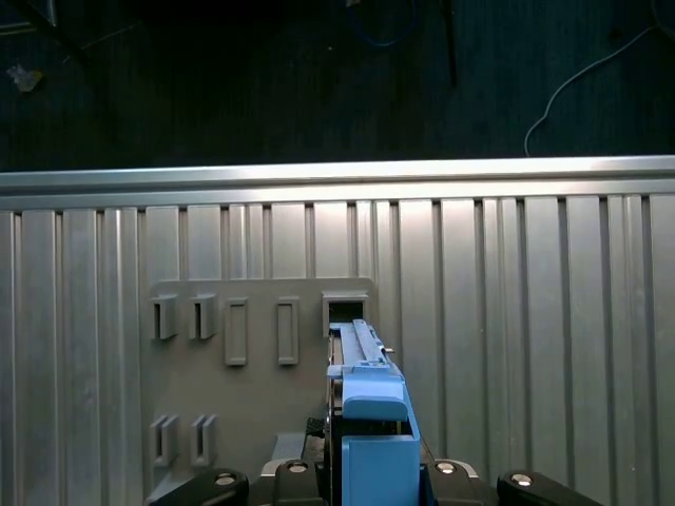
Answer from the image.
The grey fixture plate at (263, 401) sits 0.38 m from the camera.
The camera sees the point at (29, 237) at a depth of 0.39 m.
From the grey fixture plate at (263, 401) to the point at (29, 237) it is 0.27 m.
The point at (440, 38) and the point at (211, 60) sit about 0.68 m from each other.
